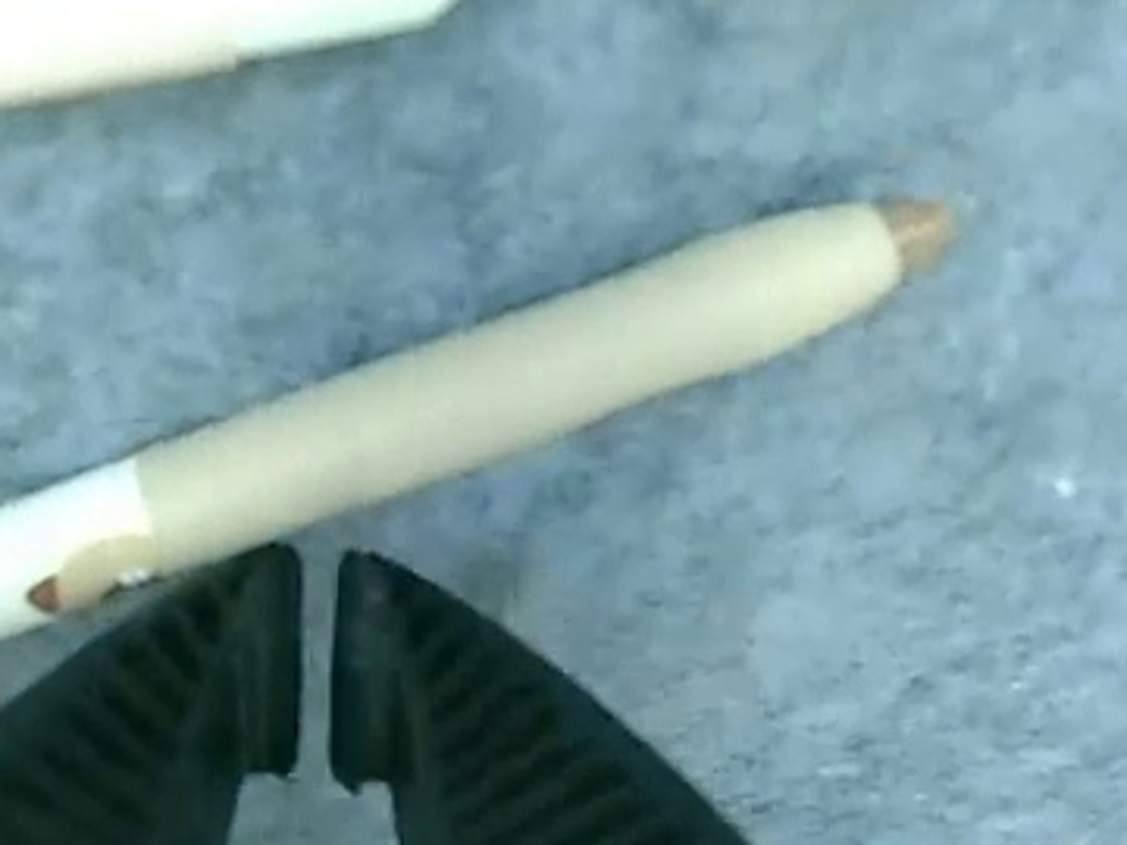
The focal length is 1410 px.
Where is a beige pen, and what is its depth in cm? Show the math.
Location: (305, 433)
Edges: (130, 457), (173, 571)
Size in the image = √((173 − 130)² + (571 − 457)²) = 122 px
True size ≈ 1.0 cm
Distance = focal length × true size ÷ size in the image = 1410 × 1.0 ÷ 122 = 11.6 cm
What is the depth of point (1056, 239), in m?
0.12
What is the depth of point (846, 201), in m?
0.12
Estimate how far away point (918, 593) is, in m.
0.15
